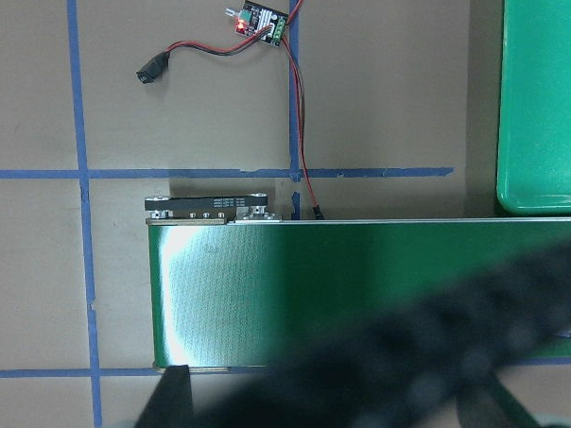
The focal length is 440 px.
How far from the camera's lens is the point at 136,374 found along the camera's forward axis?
53.0cm

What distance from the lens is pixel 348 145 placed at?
504mm

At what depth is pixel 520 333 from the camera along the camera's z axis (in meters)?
0.19

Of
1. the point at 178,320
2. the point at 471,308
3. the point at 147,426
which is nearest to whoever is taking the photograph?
the point at 147,426

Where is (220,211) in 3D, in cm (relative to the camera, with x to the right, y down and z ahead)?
(-6.8, -0.3, 45.7)

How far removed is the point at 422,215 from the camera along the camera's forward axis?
20.40 inches

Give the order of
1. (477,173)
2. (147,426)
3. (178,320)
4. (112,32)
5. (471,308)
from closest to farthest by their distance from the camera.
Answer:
(147,426) < (471,308) < (178,320) < (112,32) < (477,173)

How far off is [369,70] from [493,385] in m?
0.43

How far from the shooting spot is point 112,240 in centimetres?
50.8

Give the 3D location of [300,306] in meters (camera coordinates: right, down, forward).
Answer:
(0.015, 0.095, 0.447)

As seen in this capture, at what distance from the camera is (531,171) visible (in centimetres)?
51.4

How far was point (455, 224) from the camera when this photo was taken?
44.4 cm

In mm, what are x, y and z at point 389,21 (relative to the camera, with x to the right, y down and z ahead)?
(116, -215, 488)

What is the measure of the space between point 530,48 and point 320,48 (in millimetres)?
240

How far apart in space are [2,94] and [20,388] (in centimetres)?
34.6

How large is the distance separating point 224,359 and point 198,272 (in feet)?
0.31

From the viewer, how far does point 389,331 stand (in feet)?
0.50

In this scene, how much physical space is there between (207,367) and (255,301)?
0.280 feet

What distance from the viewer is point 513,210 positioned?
497mm

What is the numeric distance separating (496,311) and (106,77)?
45.8 cm

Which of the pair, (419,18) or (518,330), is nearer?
(518,330)

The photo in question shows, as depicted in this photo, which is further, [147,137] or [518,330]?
[147,137]

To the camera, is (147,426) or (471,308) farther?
(471,308)
